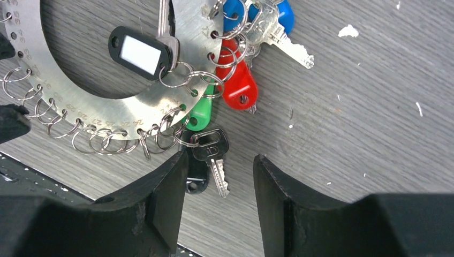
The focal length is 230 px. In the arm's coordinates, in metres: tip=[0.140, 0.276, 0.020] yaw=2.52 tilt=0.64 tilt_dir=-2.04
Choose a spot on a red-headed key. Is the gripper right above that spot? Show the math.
Red-headed key: at (239, 85)
Where the gripper would land: (220, 155)
Offset right in the image ~ 0.012 m
Offset up in the image ~ 0.047 m
Image right, in the arm's axes = (cos(yaw), sin(yaw)) = (cos(2.52), sin(2.52)) = (-0.813, 0.582)
Image up, in the arm's axes = (-sin(yaw), cos(yaw)) = (-0.582, -0.813)
Move = offset right * image right + offset up * image up = 0.012 * (-0.813, 0.582) + 0.047 * (-0.582, -0.813) = (-0.037, -0.031) m
Target = tip + move = (0.140, 0.276) + (-0.037, -0.031) = (0.103, 0.245) m
Distance to move = sqrt((-0.037)**2 + (-0.031)**2) = 0.048 m
Lined up (within 0.02 m)? 0.048 >= 0.02, so no
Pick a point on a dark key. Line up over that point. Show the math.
Dark key: at (210, 147)
Where the gripper would land: (220, 155)
Offset right in the image ~ -0.007 m
Offset up in the image ~ 0.005 m
Image right, in the arm's axes = (cos(yaw), sin(yaw)) = (cos(2.52), sin(2.52)) = (-0.813, 0.582)
Image up, in the arm's axes = (-sin(yaw), cos(yaw)) = (-0.582, -0.813)
Move = offset right * image right + offset up * image up = -0.007 * (-0.813, 0.582) + 0.005 * (-0.582, -0.813) = (0.003, -0.008) m
Target = tip + move = (0.140, 0.276) + (0.003, -0.008) = (0.143, 0.268) m
Distance to move = sqrt(0.003**2 + (-0.008)**2) = 0.009 m
Already lined up (within 0.02 m)? 0.009 < 0.02, so yes
